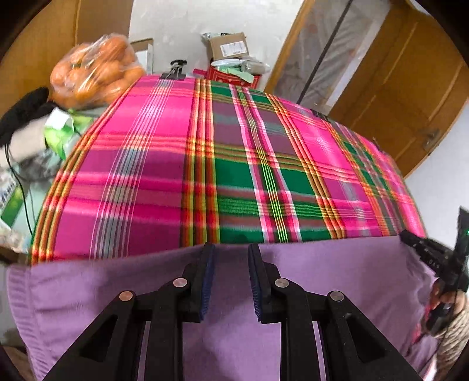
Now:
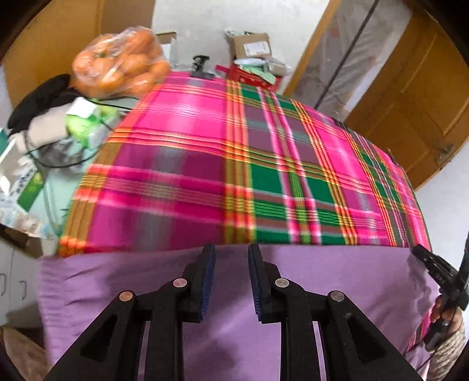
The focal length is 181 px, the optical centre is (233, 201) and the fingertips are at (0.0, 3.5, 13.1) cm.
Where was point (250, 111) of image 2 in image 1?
[220, 107]
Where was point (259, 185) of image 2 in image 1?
[228, 180]
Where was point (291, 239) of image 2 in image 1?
[266, 236]
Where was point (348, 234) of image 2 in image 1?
[333, 227]
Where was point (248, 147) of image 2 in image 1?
[217, 143]
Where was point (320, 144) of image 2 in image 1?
[297, 134]
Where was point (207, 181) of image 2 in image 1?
[173, 181]
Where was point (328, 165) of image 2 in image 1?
[306, 155]
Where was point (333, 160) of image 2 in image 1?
[311, 150]
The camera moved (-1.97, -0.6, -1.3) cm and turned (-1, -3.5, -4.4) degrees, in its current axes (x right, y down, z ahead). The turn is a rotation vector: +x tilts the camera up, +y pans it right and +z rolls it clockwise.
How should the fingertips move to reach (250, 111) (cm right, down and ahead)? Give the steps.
In image 1: (220, 107)
Lens distortion: too large to triangulate
Depth by eye ≈ 26.0 cm
Right of the camera ≈ 2.7 cm
Down from the camera ≈ -14.2 cm
Offset = (right, down, depth) − fingertips = (2.7, -14.2, 26.0) − (0.0, 3.5, 13.1) = (2.7, -17.7, 12.9) cm
Between the fingers? no
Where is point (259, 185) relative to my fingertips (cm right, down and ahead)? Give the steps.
In image 1: (228, 180)
Lens distortion: small
Corrected for the turn = (228, 180) rotated by (1, 3.5, 4.4) degrees = (241, 177)
Shift in x = 241 − 259 = -18 px
Pixels from centre = 241 − 233 = 8 px
Depth = (focal length × move right − pixels from centre × move ahead) / shift = (181 × (-1.97) − 8 × (-1.3)) / (-18) = (-356.57 − (-10.4)) / (-18) = -346.17 / (-18) = 19.2 cm
Right of the camera = (x − centre x) × depth / focal length = (259 − 233) × 19.2 / 181 = 2.8 cm
Down from the camera = (y − centre y) × depth / focal length = (185 − 201) × 19.2 / 181 = -1.7 cm
Offset = (right, down, depth) − fingertips = (2.8, -1.7, 19.2) − (0.0, 3.5, 13.1) = (2.8, -5.2, 6.1) cm
Between the fingers? no
